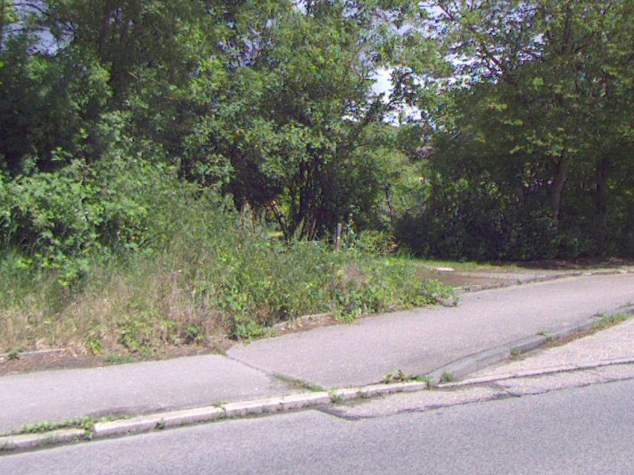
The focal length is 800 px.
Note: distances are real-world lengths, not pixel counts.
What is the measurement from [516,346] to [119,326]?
4.26m

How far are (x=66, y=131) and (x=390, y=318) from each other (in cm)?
474

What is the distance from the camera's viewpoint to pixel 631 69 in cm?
2260

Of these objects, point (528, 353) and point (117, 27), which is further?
point (117, 27)

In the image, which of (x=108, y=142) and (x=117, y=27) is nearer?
(x=108, y=142)

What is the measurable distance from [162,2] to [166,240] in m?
5.49

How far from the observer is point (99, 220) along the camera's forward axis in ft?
31.8

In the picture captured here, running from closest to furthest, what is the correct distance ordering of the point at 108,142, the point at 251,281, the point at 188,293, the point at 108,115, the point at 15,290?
the point at 15,290
the point at 188,293
the point at 251,281
the point at 108,142
the point at 108,115

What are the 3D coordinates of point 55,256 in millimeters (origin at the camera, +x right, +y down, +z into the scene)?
(-3001, 208, 9051)

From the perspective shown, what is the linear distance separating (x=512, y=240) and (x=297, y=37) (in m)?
10.8

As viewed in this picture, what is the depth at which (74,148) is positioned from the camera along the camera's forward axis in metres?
10.6

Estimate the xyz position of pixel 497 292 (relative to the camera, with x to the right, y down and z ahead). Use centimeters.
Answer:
(269, 79, 1232)

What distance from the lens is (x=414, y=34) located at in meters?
23.5

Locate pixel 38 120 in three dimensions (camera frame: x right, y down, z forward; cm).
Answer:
(-356, -142, 999)

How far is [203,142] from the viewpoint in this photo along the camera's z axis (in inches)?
691

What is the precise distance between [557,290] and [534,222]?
14.1 m

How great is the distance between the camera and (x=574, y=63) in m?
25.3

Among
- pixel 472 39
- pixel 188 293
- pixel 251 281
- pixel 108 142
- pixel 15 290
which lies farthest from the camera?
pixel 472 39

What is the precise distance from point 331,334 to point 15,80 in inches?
211

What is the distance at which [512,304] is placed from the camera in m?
11.2

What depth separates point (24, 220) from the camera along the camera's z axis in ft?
29.9

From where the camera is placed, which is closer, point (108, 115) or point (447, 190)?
point (108, 115)

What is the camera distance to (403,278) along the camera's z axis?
39.0ft
